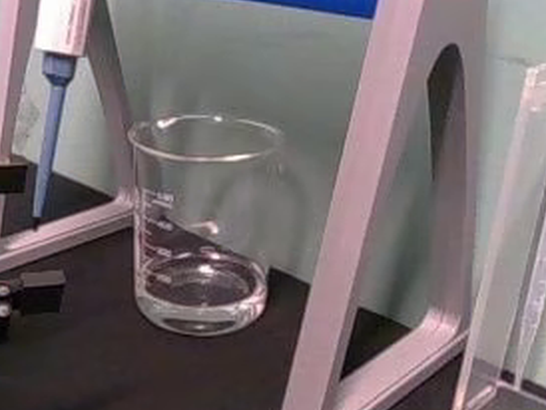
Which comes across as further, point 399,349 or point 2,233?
point 2,233

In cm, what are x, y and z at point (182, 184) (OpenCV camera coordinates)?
(-5.2, -1.1, 44.4)

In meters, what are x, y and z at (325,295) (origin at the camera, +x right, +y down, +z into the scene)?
(0.024, 0.042, 0.363)

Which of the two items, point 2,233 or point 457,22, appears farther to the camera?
point 2,233

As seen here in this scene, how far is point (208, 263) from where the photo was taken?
47.1 cm

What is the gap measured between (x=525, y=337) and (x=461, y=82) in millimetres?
134

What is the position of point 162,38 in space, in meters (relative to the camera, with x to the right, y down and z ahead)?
(-0.085, -0.125, 0.602)

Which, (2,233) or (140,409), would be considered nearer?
(140,409)

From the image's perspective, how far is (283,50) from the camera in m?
0.53

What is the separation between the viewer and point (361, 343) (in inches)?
19.24

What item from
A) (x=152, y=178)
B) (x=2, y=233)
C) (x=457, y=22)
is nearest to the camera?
(x=457, y=22)

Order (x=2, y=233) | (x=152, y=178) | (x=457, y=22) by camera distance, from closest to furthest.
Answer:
(x=457, y=22) < (x=152, y=178) < (x=2, y=233)

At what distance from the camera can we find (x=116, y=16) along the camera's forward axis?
628 millimetres

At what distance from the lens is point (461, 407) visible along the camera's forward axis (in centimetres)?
40.8

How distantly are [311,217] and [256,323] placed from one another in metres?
0.09

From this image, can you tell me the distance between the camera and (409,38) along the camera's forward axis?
337 mm

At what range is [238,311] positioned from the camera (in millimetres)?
487

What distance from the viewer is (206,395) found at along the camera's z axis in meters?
0.42

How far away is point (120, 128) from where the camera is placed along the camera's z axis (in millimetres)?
605

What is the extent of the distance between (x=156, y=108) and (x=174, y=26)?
6.9 cm

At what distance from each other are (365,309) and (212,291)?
0.371ft

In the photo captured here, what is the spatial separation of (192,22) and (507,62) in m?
0.24
